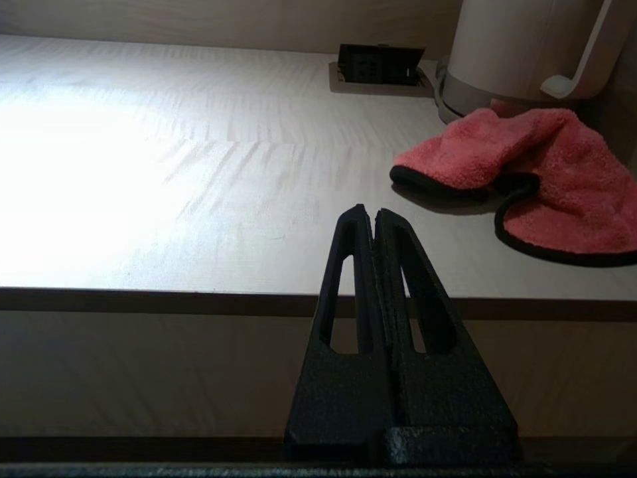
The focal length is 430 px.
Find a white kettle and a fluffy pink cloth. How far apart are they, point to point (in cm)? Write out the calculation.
White kettle: pixel (536, 47), depth ~ 38.0 cm
Fluffy pink cloth: pixel (589, 214), depth ~ 30.8 cm
Gap in the image plane ~ 15.5 cm
Depth gap = 38.0 - 30.8 = 7.2 cm
Straight-line distance = sqrt(gap in the image plane**2 + depth gap**2) = sqrt(15.5**2 + 7.2**2) = 17.1 cm
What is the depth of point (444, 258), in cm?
29.0
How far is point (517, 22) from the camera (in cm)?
37.8
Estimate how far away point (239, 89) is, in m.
0.519
